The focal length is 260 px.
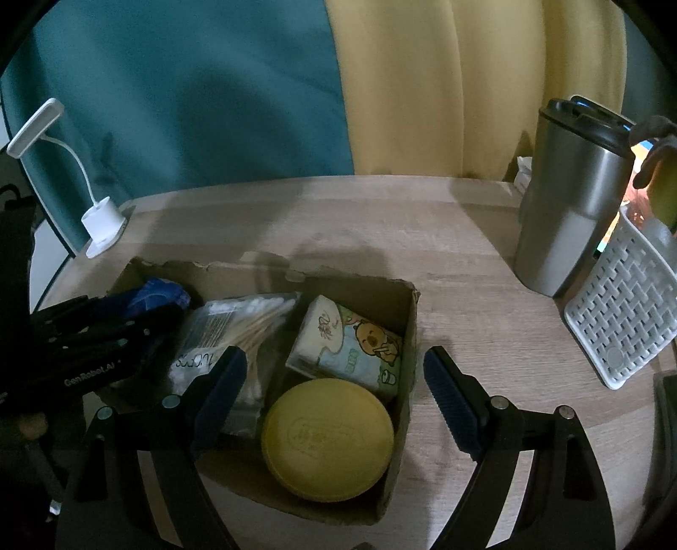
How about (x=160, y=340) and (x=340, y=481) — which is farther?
(x=160, y=340)

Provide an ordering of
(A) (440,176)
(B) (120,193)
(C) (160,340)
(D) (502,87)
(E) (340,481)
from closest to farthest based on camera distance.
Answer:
(E) (340,481)
(C) (160,340)
(D) (502,87)
(A) (440,176)
(B) (120,193)

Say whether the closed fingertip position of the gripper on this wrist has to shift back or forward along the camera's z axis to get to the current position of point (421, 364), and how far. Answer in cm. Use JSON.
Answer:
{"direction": "forward", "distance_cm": 4.3}

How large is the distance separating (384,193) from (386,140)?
0.077m

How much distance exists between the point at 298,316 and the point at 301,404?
0.064 meters

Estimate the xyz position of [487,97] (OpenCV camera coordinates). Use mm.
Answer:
(195, -230, 233)

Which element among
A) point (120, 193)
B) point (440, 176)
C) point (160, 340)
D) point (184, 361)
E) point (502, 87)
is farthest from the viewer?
point (120, 193)

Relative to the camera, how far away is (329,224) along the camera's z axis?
0.297 meters

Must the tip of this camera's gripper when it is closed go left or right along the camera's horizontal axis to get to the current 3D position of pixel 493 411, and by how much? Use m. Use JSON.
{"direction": "right", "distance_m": 0.049}

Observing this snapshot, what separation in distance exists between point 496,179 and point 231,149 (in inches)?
16.80

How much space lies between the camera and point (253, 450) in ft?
0.463

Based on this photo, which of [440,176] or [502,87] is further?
[440,176]

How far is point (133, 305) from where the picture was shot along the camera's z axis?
0.169 meters

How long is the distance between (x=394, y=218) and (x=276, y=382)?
0.742 ft

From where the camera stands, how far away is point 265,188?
388mm

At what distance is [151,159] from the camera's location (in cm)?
38.4

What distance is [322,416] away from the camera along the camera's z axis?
9.8 centimetres

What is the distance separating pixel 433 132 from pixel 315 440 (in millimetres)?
352

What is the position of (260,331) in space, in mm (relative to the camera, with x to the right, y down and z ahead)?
(-41, 30, 135)

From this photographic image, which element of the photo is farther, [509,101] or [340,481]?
[509,101]

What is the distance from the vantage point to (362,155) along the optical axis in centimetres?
34.7

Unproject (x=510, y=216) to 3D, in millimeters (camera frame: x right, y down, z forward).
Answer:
(218, -74, 266)

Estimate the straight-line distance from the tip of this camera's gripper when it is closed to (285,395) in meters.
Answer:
0.037

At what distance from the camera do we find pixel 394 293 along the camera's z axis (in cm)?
14.2

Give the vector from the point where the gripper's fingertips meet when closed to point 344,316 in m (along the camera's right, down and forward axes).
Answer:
(0.004, -0.013, 0.022)

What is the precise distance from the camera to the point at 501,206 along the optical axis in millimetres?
281

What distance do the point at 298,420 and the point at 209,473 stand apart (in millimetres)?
114
